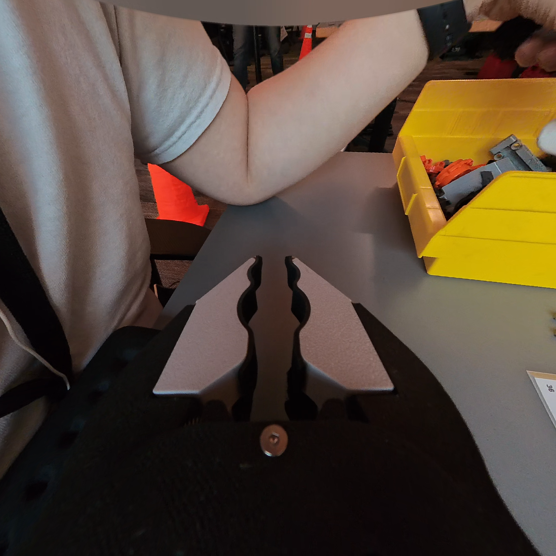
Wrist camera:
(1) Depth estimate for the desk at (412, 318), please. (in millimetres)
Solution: Roughly 186 millimetres.
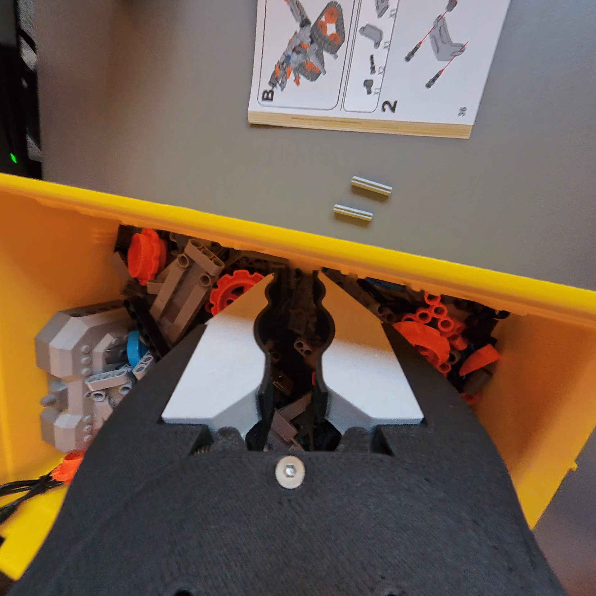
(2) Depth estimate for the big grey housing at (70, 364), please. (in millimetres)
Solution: Roughly 149 millimetres.
